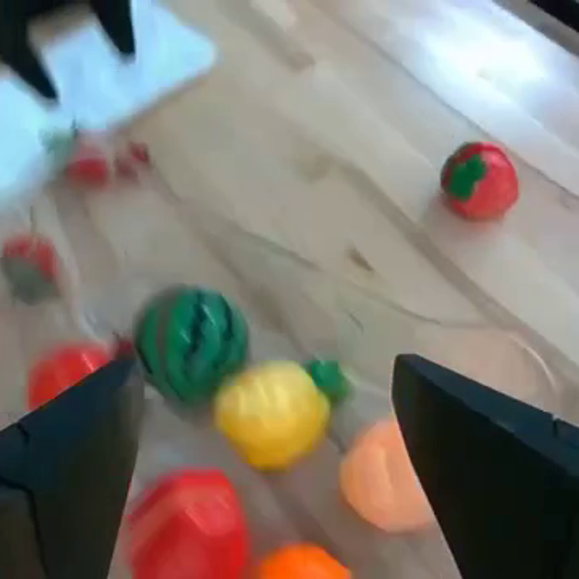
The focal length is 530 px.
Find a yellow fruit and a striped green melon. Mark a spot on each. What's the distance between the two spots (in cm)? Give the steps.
Yellow fruit: pixel (272, 412), depth ≈ 25.2 cm
Striped green melon: pixel (192, 341), depth ≈ 26.2 cm
Offset in the image plane ≈ 5.1 cm
Depth offset = 26.2 - 25.2 = 1.0 cm
Straight-line distance = sqrt(offset in the image plane^2 + depth offset^2) = sqrt(5.1^2 + 1.0^2) = 5.2 cm
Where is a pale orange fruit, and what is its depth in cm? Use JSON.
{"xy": [383, 476], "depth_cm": 23.7}
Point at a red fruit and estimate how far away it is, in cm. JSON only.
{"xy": [187, 523], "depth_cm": 22.4}
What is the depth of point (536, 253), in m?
0.333
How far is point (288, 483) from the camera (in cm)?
28.2
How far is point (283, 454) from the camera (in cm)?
24.8
